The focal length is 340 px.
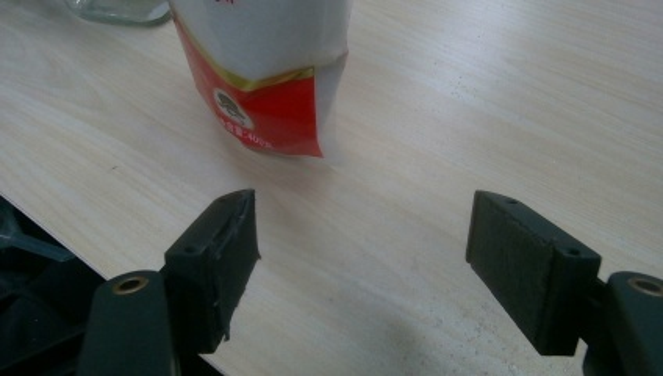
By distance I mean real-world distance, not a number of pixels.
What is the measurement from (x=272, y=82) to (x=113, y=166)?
0.337ft

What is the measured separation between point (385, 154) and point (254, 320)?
104 mm

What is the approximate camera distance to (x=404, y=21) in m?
0.26

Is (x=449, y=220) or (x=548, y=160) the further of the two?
(x=548, y=160)

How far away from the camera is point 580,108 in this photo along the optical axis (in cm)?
21.0

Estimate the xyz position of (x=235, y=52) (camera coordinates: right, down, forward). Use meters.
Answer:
(-0.033, -0.047, 0.117)

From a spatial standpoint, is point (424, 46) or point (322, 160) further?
point (424, 46)

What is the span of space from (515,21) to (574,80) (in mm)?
73

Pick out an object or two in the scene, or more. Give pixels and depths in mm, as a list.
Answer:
- pouch (258, 71): 120 mm

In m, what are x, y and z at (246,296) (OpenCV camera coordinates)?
(-0.034, 0.044, 0.137)

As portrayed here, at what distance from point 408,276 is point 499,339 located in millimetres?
41

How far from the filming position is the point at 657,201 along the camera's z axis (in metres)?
0.17

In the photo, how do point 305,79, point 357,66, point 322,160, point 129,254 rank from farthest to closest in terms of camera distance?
point 357,66, point 322,160, point 129,254, point 305,79

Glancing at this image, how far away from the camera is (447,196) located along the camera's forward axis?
0.554 feet

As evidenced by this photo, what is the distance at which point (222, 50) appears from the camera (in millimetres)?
119

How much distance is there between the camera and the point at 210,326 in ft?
0.22

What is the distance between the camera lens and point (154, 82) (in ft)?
0.67

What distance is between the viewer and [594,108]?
0.692 feet
